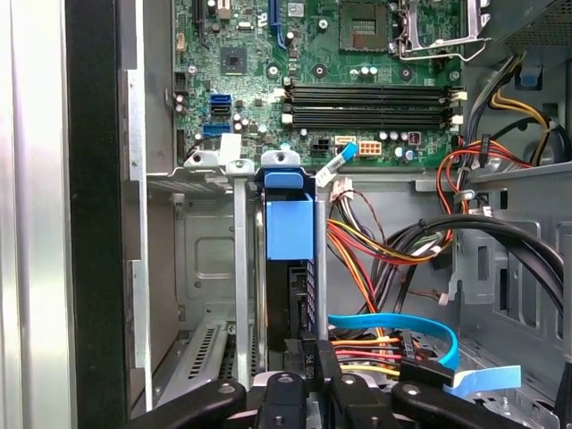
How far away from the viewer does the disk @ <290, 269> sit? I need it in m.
0.162 m
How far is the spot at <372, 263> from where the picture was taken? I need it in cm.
29.4 cm
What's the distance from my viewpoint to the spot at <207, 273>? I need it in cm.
30.9 cm
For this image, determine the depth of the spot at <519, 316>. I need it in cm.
28.5 cm
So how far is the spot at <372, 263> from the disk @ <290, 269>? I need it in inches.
5.9 in
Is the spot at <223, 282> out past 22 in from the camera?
no
